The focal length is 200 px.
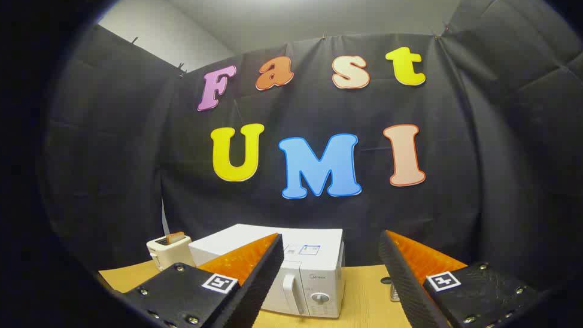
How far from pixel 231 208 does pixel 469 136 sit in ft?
3.831

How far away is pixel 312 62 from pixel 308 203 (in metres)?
0.801

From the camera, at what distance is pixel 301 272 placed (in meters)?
0.343

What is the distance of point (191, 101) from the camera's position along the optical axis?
3.650 ft

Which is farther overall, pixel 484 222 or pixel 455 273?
pixel 484 222

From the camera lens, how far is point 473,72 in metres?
0.495

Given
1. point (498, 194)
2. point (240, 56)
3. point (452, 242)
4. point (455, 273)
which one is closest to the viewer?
point (455, 273)

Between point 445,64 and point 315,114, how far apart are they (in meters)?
0.751

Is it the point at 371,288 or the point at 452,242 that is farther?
the point at 452,242

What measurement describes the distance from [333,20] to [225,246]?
8.592 ft

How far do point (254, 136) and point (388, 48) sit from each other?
884 millimetres

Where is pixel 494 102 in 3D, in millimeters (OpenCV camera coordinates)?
(795, -293, 426)

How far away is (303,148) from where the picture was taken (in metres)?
0.844

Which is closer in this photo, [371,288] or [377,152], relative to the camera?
[371,288]

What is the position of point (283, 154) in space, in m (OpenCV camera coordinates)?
(-0.037, -0.050, 0.873)

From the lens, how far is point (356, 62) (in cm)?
82.0

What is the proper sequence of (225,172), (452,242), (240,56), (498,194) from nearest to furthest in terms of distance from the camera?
(498,194)
(452,242)
(225,172)
(240,56)

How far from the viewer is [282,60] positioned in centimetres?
95.7

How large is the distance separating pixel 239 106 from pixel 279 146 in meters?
0.366

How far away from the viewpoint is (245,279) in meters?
0.087

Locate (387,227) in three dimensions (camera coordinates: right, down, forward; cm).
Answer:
(37.4, 29.9, 68.4)

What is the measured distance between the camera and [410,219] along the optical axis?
0.652 meters

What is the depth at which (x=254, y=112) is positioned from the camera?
95.7 centimetres
